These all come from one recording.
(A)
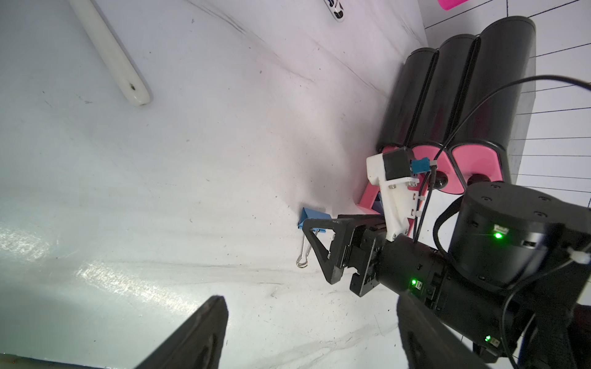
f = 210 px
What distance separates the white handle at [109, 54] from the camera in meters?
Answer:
About 0.158 m.
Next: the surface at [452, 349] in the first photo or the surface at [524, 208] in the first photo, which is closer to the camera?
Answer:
The surface at [452, 349] in the first photo is the nearer one.
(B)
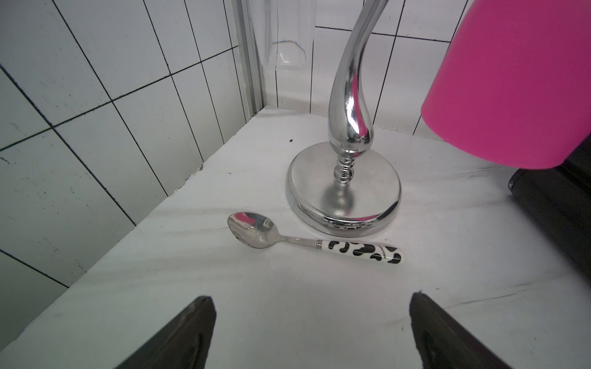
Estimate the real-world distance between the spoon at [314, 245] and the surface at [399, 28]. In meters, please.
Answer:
Around 0.328 m, point to point.
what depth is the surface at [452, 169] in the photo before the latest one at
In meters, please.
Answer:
I'd say 0.347 m.
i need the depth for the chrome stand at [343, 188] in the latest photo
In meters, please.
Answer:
That's 0.265 m.
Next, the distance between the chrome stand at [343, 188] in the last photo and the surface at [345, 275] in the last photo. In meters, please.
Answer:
Just about 0.100 m.
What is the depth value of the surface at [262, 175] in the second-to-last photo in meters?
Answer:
It's roughly 0.256 m from the lens.
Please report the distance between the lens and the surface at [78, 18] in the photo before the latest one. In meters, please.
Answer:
Maybe 0.147 m.
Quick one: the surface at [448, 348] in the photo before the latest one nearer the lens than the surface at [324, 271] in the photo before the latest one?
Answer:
Yes
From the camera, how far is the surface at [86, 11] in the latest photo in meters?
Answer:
Looks like 0.199 m.
